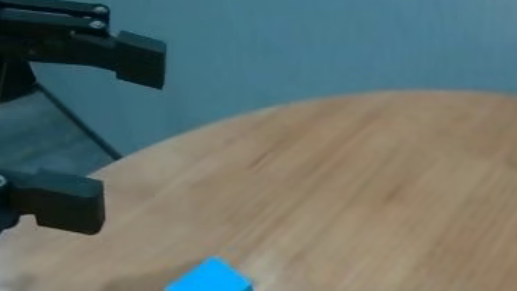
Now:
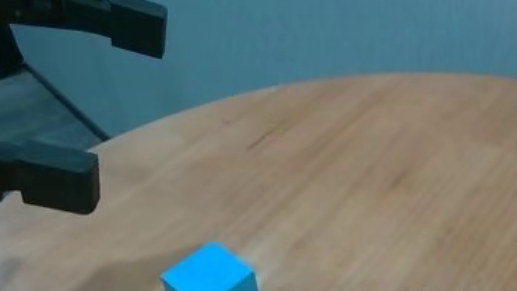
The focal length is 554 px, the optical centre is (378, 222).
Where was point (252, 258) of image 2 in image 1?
[251, 272]
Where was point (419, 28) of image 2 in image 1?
[416, 47]
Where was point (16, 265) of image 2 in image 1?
[29, 281]
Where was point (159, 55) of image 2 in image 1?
[160, 86]
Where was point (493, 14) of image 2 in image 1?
[486, 33]
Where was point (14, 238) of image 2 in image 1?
[28, 255]
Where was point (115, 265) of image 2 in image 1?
[122, 279]
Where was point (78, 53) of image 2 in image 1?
[89, 74]
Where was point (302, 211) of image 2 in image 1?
[299, 226]
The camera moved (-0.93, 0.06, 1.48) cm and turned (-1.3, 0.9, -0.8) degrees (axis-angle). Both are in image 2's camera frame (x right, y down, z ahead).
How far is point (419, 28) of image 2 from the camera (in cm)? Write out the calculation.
Match in image 1: (416, 47)
Lens distortion: small
Without the rotation = (416, 47) rotated by (1.3, -0.9, 0.8) degrees = (410, 34)
Disparity in x = 410 − 419 = -9 px, too small to triangulate
Estimated depth ≈ 55.7 cm
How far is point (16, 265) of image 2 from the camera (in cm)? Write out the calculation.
Match in image 1: (29, 281)
Lens distortion: too large to triangulate
Estimated depth ≈ 29.0 cm
